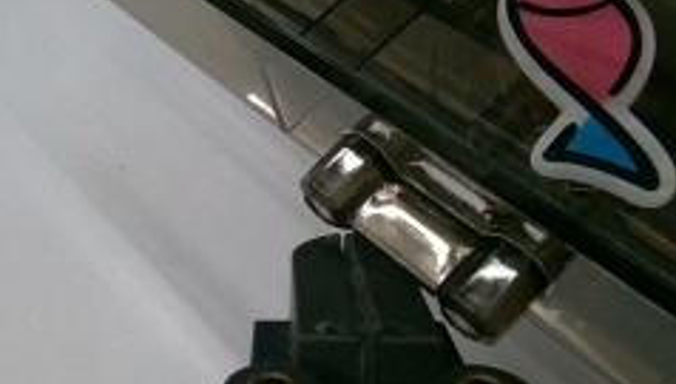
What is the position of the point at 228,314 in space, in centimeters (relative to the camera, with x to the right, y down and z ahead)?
(-3.2, 3.5, 17.5)

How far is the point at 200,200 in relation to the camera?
19.6 centimetres

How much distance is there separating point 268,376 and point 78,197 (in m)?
0.156

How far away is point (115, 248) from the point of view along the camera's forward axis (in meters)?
0.192

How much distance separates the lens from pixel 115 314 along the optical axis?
180 mm

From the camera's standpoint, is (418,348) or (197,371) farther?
(197,371)

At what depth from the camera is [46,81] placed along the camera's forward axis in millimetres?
234

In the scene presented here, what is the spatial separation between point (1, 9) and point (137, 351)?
0.574ft

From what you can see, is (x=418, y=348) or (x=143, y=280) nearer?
(x=418, y=348)

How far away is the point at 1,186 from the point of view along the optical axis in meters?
0.212

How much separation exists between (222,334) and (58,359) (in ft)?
0.171

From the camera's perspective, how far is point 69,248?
19.4cm

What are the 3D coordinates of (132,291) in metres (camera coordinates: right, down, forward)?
(-0.063, 0.030, 0.183)

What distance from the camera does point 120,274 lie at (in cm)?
18.7

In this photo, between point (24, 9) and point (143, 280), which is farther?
point (24, 9)

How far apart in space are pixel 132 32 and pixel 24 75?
0.047 m

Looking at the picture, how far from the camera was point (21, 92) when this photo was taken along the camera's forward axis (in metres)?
0.233
